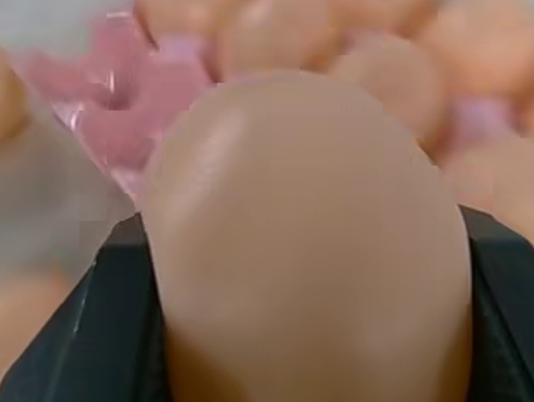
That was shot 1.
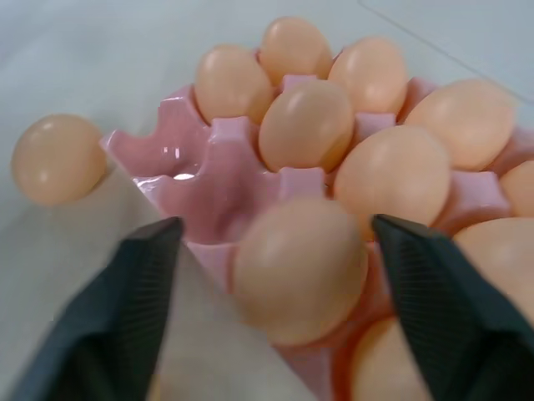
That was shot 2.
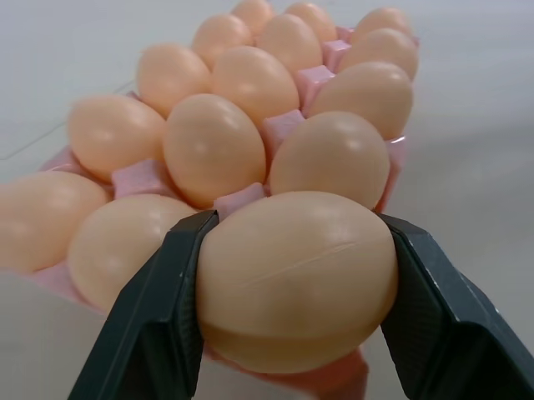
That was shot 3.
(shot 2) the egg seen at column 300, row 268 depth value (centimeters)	8.8
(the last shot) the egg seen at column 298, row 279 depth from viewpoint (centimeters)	6.4
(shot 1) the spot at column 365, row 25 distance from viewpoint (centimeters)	24.7
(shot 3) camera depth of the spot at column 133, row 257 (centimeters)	8.5
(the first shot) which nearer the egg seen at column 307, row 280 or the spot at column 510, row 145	egg seen at column 307, row 280
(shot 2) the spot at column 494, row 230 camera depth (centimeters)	10.3
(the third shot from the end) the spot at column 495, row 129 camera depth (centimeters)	20.4
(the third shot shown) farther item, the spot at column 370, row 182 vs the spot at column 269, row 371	spot at column 370, row 182
